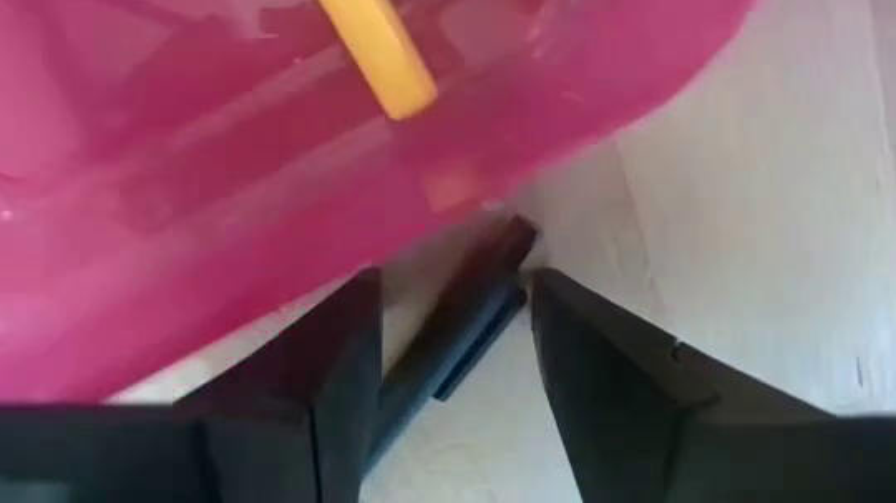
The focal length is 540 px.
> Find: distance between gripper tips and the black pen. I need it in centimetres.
Distance is 0.7 cm.
